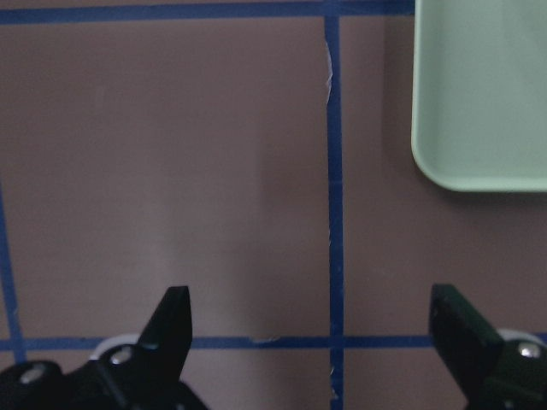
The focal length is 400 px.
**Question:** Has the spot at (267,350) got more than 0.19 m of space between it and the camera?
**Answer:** Yes

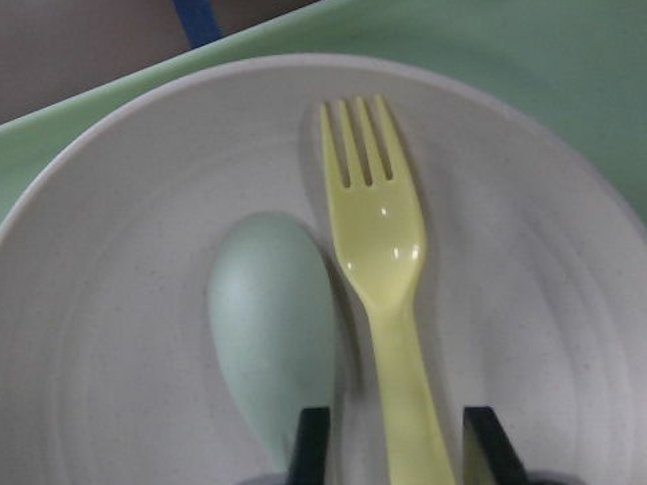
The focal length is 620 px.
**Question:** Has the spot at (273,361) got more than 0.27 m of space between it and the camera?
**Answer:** No

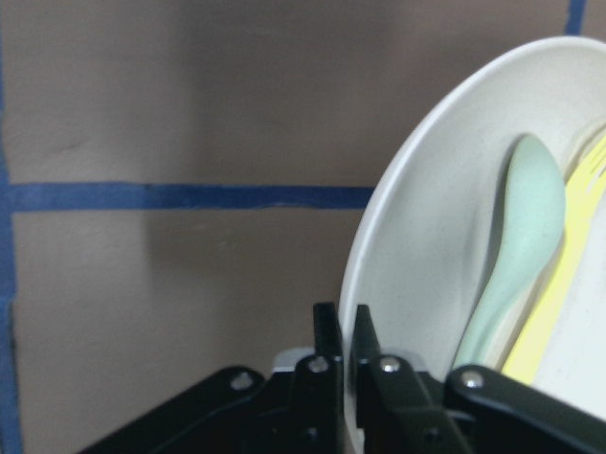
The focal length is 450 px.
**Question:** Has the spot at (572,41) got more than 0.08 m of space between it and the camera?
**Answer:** Yes

